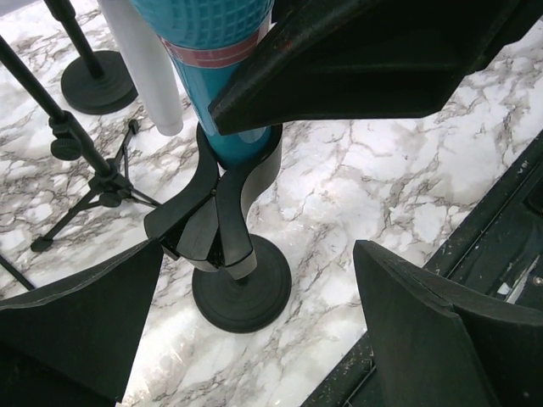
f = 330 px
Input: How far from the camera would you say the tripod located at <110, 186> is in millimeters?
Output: 348
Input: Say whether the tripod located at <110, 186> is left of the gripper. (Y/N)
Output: Y
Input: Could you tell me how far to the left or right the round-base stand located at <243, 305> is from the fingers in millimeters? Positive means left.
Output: +25
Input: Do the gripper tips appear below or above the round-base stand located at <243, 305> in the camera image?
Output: above
